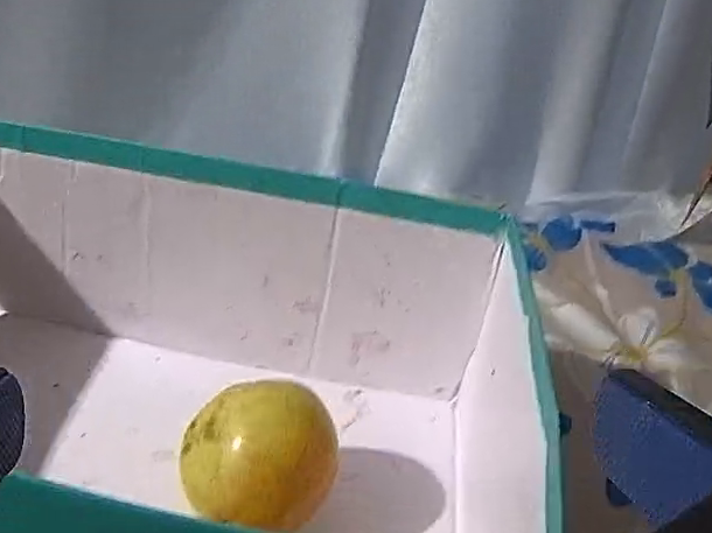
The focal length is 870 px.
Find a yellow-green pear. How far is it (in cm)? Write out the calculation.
Pixel: (257, 455)
Endpoints: (182, 436), (337, 470)
Span in the image = sqrt((337 - 182)^2 + (470 - 436)^2) = 159 px
Actual span: about 6.2 cm
Depth = focal length * actual span / span in the image = 870 * 6.2 / 159 = 33.9 cm
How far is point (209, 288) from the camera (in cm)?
41.4
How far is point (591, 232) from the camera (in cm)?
61.3
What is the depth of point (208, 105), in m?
0.609
